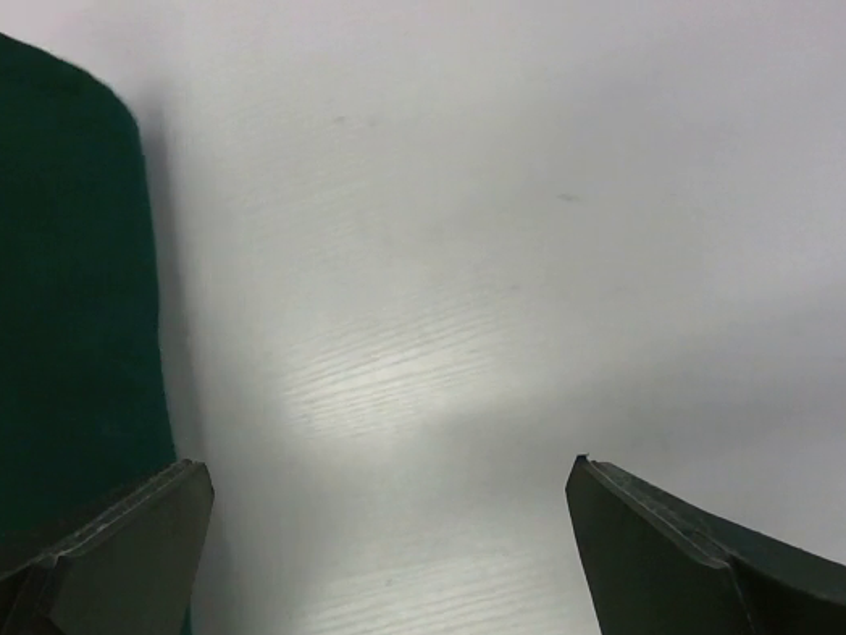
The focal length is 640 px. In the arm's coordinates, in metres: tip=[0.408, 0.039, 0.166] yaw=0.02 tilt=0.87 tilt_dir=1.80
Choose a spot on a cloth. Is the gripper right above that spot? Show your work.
Cloth: at (5, 291)
Going straight down, the gripper lands at: (460, 417)
Gap right in the image ≈ -0.172 m
Gap up in the image ≈ 0.053 m
Image right, in the arm's axes = (cos(yaw), sin(yaw)) = (cos(0.02), sin(0.02)) = (1.000, 0.020)
Image up, in the arm's axes = (-sin(yaw), cos(yaw)) = (-0.020, 1.000)
Move = gap right × image right + gap up × image up = -0.172 × (1.000, 0.020) + 0.053 × (-0.020, 1.000) = (-0.173, 0.050) m
New position = tip + move = (0.408, 0.039) + (-0.173, 0.050) = (0.235, 0.089) m
Distance to move = √((-0.173)² + 0.050²) = 0.180 m
Lined up (within 0.02 m)? 0.180 ≥ 0.02, so no
